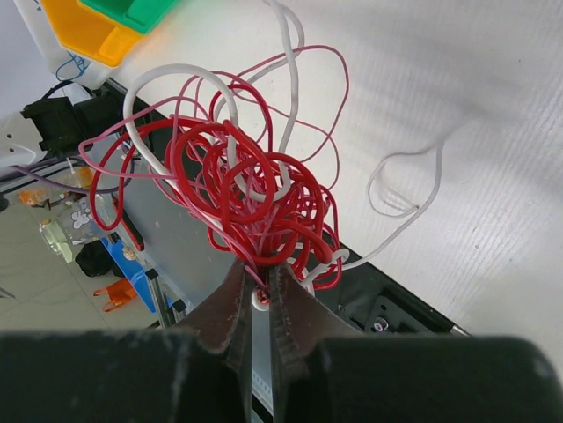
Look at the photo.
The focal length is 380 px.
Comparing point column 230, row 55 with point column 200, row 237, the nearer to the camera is point column 230, row 55.
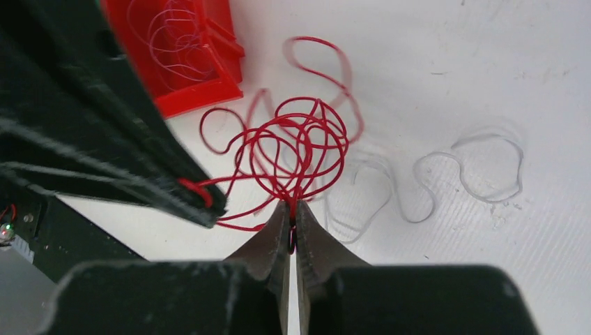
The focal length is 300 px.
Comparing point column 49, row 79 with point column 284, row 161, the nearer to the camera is point column 49, row 79.
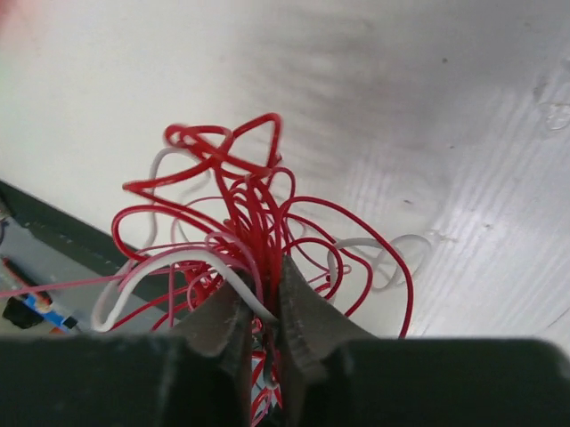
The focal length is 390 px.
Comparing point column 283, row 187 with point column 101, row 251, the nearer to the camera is point column 283, row 187.
